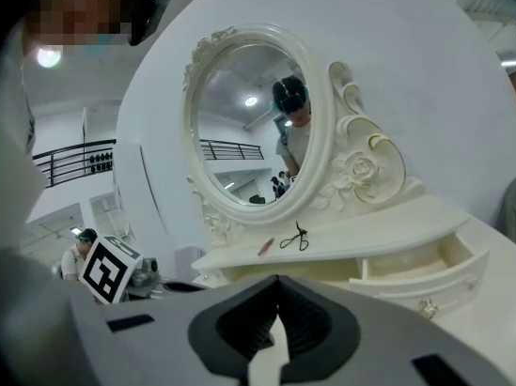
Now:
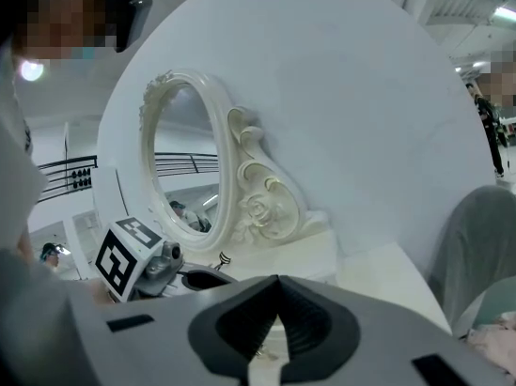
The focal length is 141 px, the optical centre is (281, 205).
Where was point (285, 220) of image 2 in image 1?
[385, 182]
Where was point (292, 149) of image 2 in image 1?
[390, 113]
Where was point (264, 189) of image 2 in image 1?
[367, 147]
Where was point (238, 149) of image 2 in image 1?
[336, 104]
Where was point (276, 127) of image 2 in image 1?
[373, 90]
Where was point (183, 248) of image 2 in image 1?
[232, 222]
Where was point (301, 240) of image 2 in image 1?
[400, 204]
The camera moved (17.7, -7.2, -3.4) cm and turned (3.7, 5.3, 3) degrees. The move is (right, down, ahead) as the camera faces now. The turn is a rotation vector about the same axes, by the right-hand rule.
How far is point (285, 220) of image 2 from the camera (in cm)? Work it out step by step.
Same point in image 1: (385, 182)
Lens distortion: too large to triangulate
Depth: about 29.8 cm
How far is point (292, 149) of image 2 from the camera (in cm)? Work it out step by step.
Same point in image 1: (390, 113)
Lens distortion: too large to triangulate
Depth: about 29.4 cm
